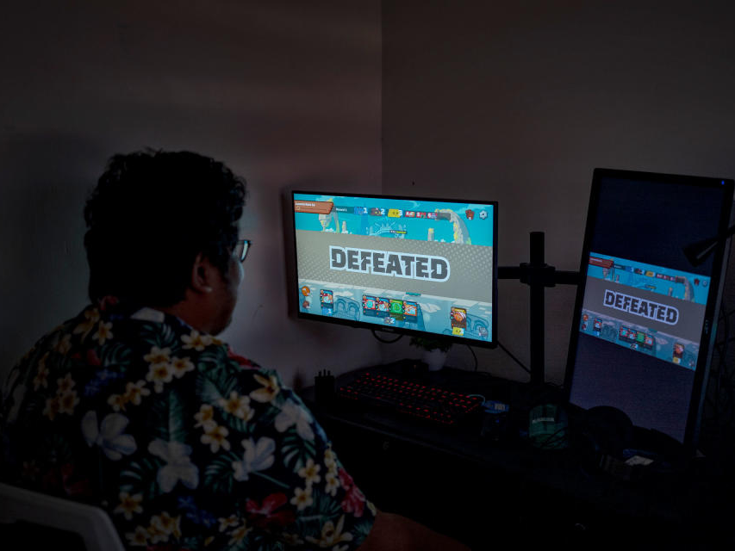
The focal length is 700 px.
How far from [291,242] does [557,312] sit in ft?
2.67

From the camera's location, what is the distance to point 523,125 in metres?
2.00

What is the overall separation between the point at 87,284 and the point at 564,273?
3.89 feet

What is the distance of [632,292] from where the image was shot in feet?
5.06

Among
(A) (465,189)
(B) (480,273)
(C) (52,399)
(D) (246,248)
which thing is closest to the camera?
(C) (52,399)

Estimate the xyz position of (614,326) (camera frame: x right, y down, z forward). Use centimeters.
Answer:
(57, 12, 160)

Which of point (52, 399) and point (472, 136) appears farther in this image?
point (472, 136)

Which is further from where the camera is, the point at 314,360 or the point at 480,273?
the point at 314,360

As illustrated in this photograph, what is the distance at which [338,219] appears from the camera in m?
1.98

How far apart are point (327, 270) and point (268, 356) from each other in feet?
1.05

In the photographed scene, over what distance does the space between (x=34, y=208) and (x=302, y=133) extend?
795mm

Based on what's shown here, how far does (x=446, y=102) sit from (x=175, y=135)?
84cm

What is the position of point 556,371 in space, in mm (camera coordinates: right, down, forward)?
(552, 281, 2037)

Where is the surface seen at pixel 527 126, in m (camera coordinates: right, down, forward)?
(0.46, -0.43, 2.00)

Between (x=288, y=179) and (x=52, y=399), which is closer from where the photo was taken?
(x=52, y=399)

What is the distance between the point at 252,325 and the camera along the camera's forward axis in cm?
205

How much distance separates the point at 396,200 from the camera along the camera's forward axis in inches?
74.1

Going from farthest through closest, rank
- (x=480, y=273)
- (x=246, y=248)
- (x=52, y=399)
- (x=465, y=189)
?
(x=465, y=189) > (x=480, y=273) > (x=246, y=248) > (x=52, y=399)

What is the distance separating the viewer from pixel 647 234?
59.0 inches

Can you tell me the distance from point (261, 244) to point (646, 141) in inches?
42.9

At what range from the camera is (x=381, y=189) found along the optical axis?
238cm

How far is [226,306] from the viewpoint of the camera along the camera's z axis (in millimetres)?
1317

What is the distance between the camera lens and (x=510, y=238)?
2.10m
